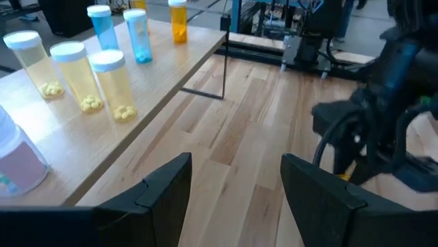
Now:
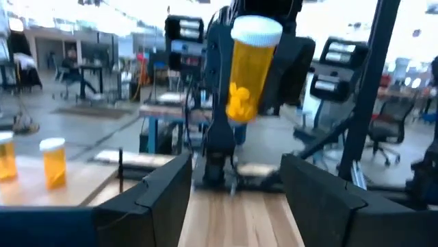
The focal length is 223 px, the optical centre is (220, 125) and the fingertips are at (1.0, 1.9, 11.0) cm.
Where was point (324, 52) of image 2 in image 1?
out of view
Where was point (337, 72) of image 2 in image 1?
out of view
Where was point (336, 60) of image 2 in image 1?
out of view
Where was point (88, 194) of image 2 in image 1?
[205, 53]
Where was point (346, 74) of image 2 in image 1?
out of view
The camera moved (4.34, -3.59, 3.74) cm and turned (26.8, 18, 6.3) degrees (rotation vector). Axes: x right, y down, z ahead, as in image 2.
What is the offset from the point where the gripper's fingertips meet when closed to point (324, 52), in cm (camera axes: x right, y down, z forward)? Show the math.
Match in image 1: out of view, so can't triangulate
Depth by eye ≈ 20.8 cm
Right of the camera = (x − centre x) × depth / focal length = (324 − 220) × 20.8 / 223 = 9.7 cm
Down from the camera = (y − centre y) × depth / focal length = (52 − 125) × 20.8 / 223 = -6.8 cm
Offset = (right, down, depth) − fingertips = (9.7, -6.8, 20.8) − (1.0, 1.9, 11.0) = (8.7, -8.7, 9.8) cm
Between the fingers? no
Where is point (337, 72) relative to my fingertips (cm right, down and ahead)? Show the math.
Match in image 1: out of view, so can't triangulate
Depth by eye ≈ 20.6 cm
Right of the camera = (x − centre x) × depth / focal length = (337 − 220) × 20.6 / 223 = 10.8 cm
Down from the camera = (y − centre y) × depth / focal length = (72 − 125) × 20.6 / 223 = -4.9 cm
Offset = (right, down, depth) − fingertips = (10.8, -4.9, 20.6) − (1.0, 1.9, 11.0) = (9.8, -6.8, 9.6) cm
Between the fingers? no
